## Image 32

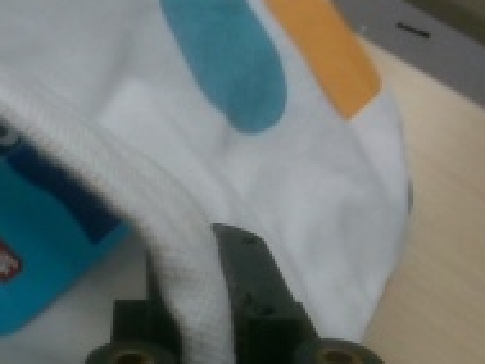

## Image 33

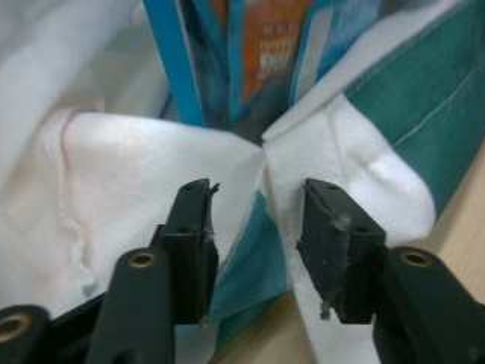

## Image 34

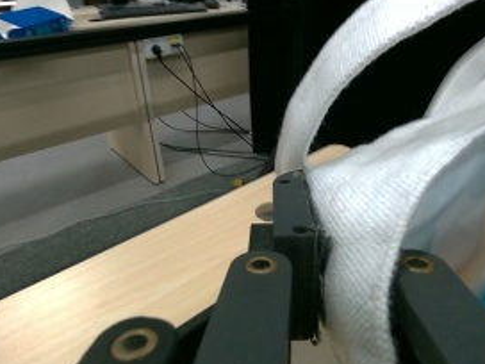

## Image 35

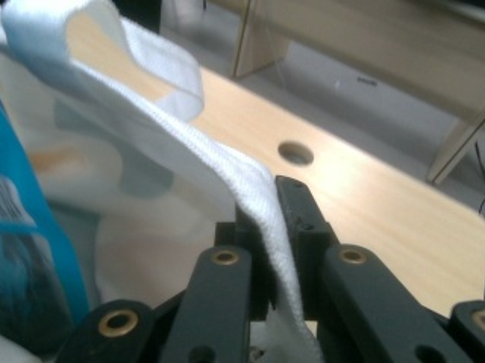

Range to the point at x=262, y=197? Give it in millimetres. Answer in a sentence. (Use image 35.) The depth of the point at x=262, y=197 is 88 mm.
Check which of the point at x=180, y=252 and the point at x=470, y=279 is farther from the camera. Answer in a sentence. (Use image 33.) Between the point at x=180, y=252 and the point at x=470, y=279, the greater distance from the camera belongs to the point at x=470, y=279.
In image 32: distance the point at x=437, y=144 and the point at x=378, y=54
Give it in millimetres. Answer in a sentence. From the point at x=437, y=144 to the point at x=378, y=54 it is 117 mm.
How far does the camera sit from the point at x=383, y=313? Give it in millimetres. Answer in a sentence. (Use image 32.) Measured from the camera, the point at x=383, y=313 is 296 mm away.
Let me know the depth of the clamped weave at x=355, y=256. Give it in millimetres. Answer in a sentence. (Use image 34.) Relative to the camera, the clamped weave at x=355, y=256 sits at a depth of 75 mm.
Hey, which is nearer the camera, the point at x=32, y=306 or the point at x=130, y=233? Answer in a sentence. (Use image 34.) Between the point at x=32, y=306 and the point at x=130, y=233, the lens is nearest to the point at x=32, y=306.
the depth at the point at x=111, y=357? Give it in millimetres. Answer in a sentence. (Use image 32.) The camera is separated from the point at x=111, y=357 by 69 mm.
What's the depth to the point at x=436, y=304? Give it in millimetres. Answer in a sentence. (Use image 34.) The camera is separated from the point at x=436, y=304 by 60 mm.
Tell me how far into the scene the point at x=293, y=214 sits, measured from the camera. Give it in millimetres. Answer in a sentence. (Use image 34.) Relative to the camera, the point at x=293, y=214 sits at a depth of 87 mm.
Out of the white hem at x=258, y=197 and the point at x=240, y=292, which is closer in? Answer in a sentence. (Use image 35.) Comparing the white hem at x=258, y=197 with the point at x=240, y=292, the nearer to the camera is the point at x=240, y=292.
